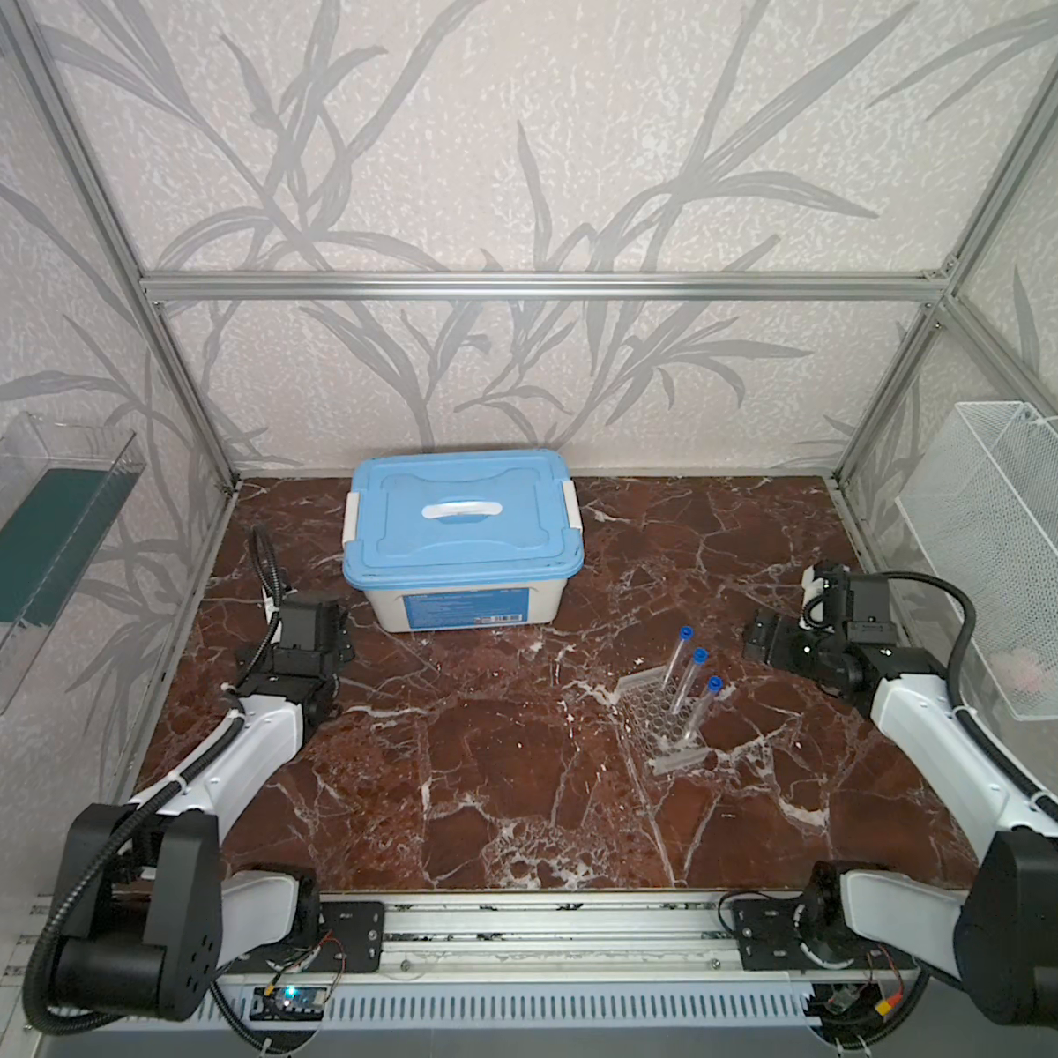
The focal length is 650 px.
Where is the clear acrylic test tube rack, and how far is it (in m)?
(674, 741), 0.901 m
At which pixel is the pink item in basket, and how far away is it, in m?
(1021, 667), 0.744 m
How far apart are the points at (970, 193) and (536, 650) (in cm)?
88.1
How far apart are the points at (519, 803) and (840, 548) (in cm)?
71.6
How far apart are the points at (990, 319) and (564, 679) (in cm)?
79.4
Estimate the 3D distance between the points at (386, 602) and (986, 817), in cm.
70.7
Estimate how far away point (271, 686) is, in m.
0.643
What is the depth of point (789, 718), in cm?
93.2
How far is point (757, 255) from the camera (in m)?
0.957
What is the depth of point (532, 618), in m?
1.011
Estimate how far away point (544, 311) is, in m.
1.029
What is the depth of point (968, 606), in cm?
67.7
